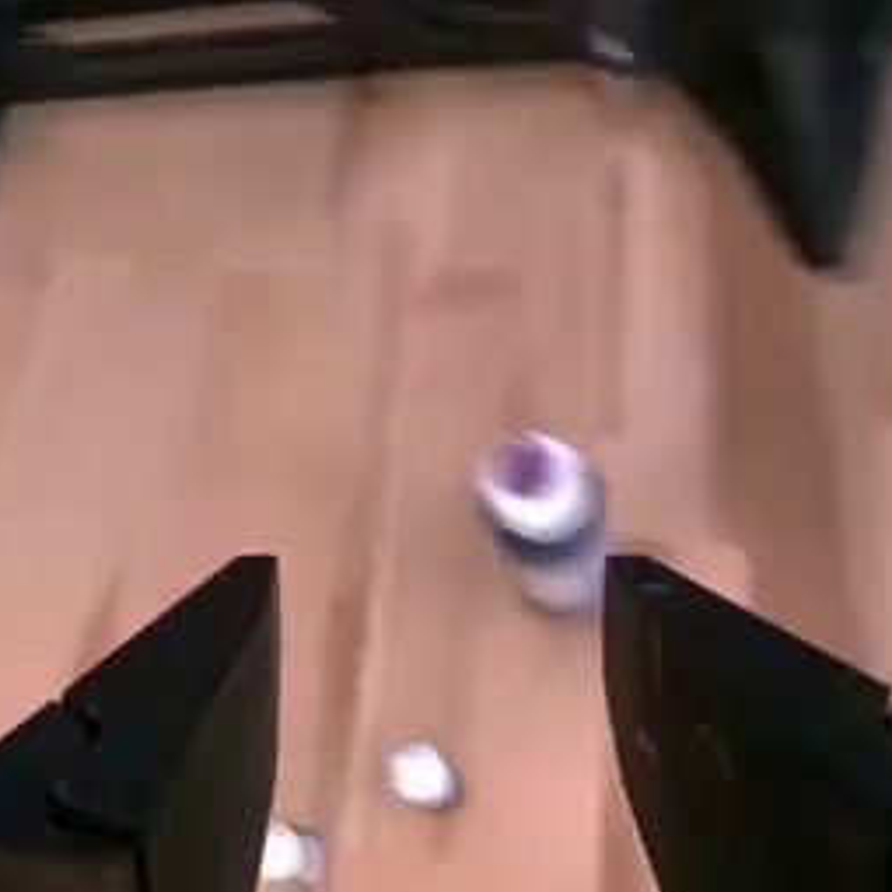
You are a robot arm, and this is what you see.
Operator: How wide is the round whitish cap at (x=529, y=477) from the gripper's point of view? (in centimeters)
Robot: 3.1cm
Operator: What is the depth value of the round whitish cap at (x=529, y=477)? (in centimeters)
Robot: 31.8cm
